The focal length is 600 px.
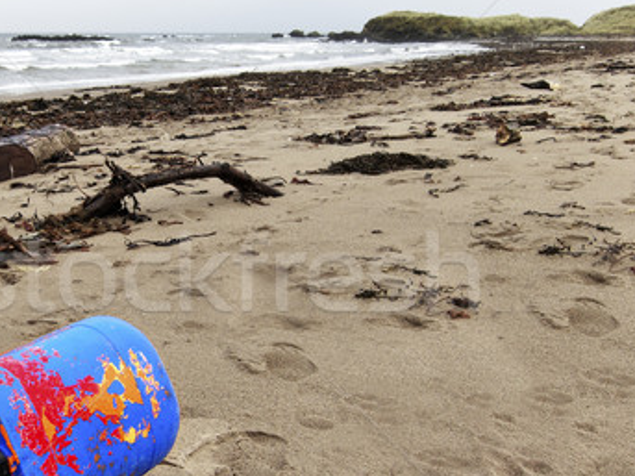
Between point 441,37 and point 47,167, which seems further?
point 441,37

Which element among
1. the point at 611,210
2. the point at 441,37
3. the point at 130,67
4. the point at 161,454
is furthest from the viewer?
the point at 441,37

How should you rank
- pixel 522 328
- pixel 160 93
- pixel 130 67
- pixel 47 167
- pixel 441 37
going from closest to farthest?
pixel 522 328
pixel 47 167
pixel 160 93
pixel 130 67
pixel 441 37

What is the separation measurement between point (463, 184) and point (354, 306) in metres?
2.42

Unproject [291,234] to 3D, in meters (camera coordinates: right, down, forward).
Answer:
(-0.19, -0.02, 4.23)

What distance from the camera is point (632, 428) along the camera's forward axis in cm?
228

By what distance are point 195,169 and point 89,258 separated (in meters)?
1.32

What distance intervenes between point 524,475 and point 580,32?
70.8 meters

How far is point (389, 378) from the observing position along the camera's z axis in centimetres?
257

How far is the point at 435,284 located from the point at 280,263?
3.01 feet

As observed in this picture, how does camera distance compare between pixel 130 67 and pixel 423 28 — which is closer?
pixel 130 67

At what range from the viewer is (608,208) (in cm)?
452

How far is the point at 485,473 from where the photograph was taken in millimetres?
2034

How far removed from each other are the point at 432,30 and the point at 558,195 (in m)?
66.5

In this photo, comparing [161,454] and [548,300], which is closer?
[161,454]

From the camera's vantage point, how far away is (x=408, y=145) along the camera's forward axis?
7.01 meters

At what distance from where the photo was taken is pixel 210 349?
2.73m

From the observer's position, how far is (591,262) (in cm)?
364

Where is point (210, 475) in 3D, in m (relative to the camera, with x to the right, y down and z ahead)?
(-0.36, 0.79, 1.94)

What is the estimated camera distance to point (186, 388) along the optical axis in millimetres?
2407

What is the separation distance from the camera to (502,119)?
8310 millimetres

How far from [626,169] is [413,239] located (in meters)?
2.48

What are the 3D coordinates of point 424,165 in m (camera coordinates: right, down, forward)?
(0.96, -0.66, 5.90)
